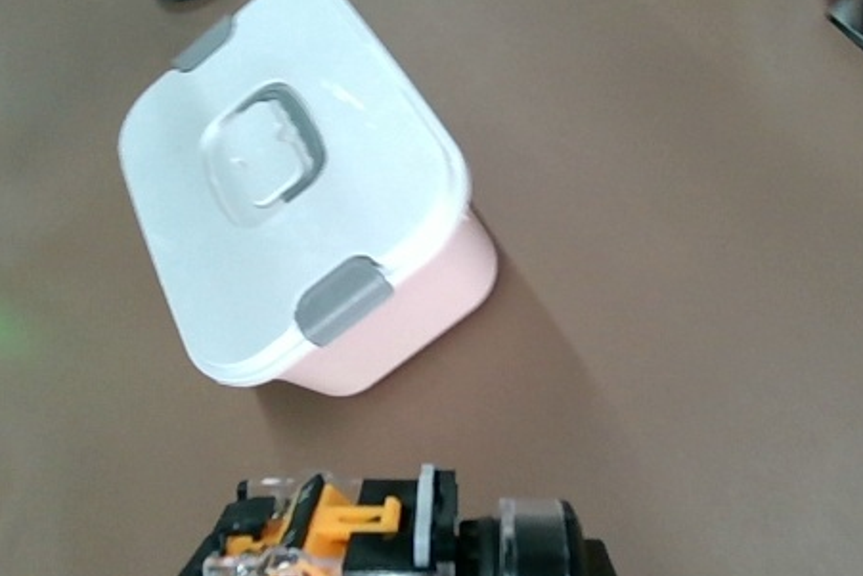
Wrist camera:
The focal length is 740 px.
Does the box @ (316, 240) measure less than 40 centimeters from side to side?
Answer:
yes
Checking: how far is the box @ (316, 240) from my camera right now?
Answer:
51.7 centimeters
